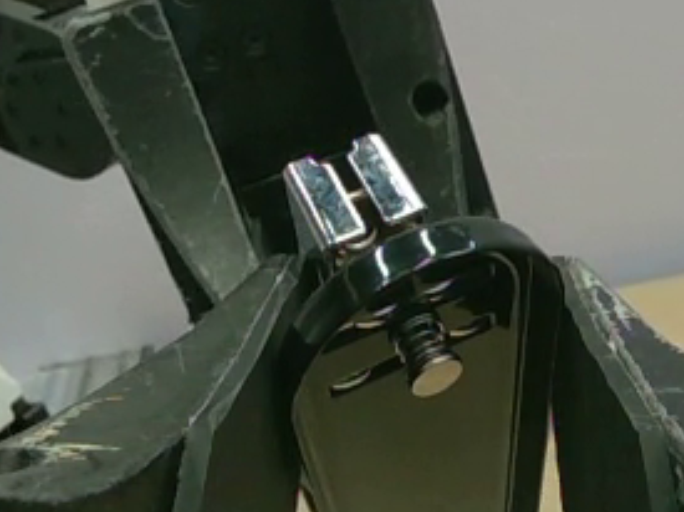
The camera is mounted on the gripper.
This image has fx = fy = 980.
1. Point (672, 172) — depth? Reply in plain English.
34.4 inches.
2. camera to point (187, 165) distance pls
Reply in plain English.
Around 8.2 inches.
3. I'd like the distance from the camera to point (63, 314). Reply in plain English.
About 34.8 inches.
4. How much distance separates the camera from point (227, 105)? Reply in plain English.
Roughly 8.7 inches.
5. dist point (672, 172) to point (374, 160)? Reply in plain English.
roughly 31.5 inches
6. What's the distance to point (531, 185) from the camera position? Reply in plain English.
Maybe 34.1 inches.
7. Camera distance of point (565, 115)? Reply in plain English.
Looks like 33.0 inches.
